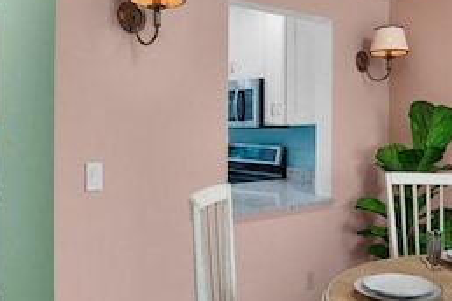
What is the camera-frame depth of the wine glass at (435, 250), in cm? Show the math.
Edges: (434, 229), (434, 270)
True size across the line of sight: about 13.8 cm
Apparent size = 270 - 229 = 41 px
Focal length: about 520 px
Distance = focal length * true size / apparent size = 520 * 13.8 / 41 = 175.0 cm
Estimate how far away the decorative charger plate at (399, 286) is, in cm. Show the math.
Edges: (359, 282), (439, 289)
True size across the line of sight: about 24.5 cm
Apparent size = sqrt((439 - 359)^2 + (289 - 282)^2) = 80 px
Distance = focal length * true size / apparent size = 520 * 24.5 / 80 = 159.2 cm
